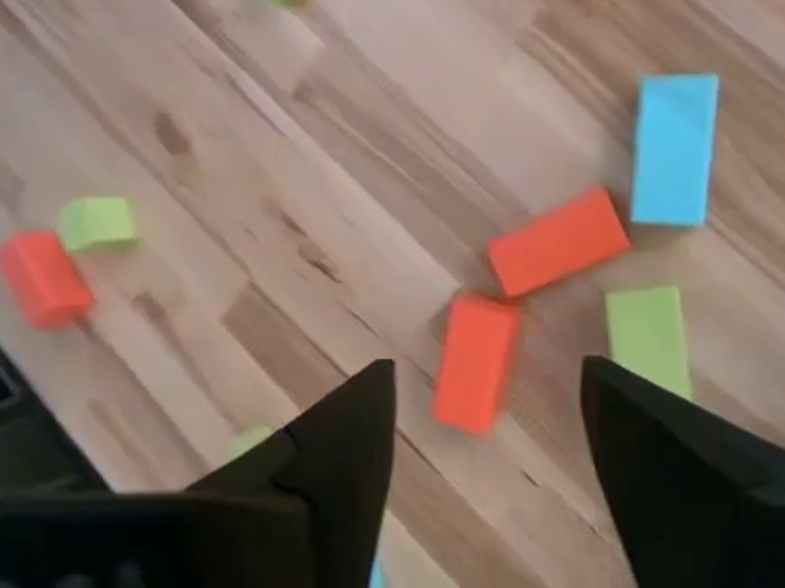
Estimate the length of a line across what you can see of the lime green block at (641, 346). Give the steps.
True span ≈ 2.8 cm
Edge pixels: (612, 350), (684, 341)
Span in the image = √((684 - 612)² + (350 - 341)²) = 73 px
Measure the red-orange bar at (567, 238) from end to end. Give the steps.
True span ≈ 5.9 cm
Edge pixels: (496, 269), (617, 217)
Span in the image = √((617 - 496)² + (269 - 217)²) = 132 px
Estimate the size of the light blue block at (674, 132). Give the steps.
True span ≈ 6.1 cm
Edge pixels: (667, 224), (680, 74)
Span in the image = √((680 - 667)² + (224 - 74)²) = 151 px
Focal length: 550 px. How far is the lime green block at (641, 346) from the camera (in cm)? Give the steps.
Distance = focal length · true span / span in the image = 550 · 2.8 / 73 = 21.1 cm
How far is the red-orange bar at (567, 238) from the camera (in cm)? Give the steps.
Distance = focal length · true span / span in the image = 550 · 5.9 / 132 = 24.6 cm
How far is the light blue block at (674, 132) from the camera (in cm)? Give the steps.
Distance = focal length · true span / span in the image = 550 · 6.1 / 151 = 22.2 cm
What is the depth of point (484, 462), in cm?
29.4
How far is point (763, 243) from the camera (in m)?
0.231
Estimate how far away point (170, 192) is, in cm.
35.1
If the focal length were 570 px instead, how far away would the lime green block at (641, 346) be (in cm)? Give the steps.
Distance = focal length · true span / span in the image = 570 · 2.8 / 73 = 21.9 cm
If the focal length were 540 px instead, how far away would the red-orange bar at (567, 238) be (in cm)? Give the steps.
Distance = focal length · true span / span in the image = 540 · 5.9 / 132 = 24.1 cm
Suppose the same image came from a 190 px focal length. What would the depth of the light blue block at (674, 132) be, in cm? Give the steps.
Distance = focal length · true span / span in the image = 190 · 6.1 / 151 = 7.7 cm
